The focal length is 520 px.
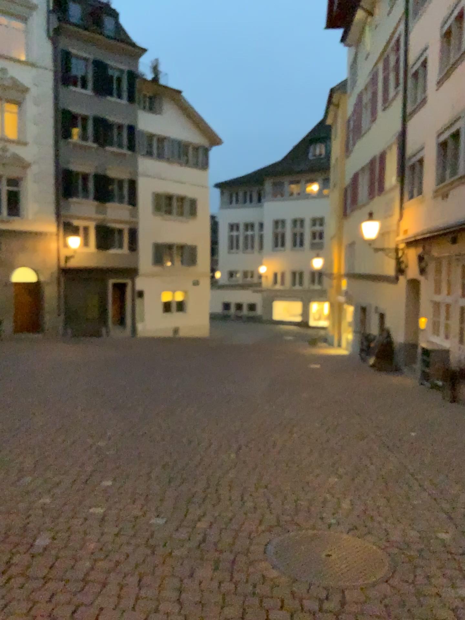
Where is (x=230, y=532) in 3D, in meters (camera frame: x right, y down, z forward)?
(-0.01, 1.44, 3.26)

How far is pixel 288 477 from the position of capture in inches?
176

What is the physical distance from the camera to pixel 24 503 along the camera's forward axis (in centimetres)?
355

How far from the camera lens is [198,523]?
11.1 feet

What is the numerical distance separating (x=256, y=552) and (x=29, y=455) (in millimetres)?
2555

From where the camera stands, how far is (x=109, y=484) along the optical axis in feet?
13.3

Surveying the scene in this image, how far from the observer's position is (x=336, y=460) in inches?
196

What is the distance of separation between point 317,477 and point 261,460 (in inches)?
24.6

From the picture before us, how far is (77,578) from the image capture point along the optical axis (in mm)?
2615

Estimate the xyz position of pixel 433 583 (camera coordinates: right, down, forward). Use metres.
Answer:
(1.08, 1.49, 2.77)

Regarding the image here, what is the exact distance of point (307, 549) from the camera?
309 cm

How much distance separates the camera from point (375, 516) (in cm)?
368

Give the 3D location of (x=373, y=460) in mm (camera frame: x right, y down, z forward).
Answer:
(1359, 1508, 4992)

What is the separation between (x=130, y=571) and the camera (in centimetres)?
272
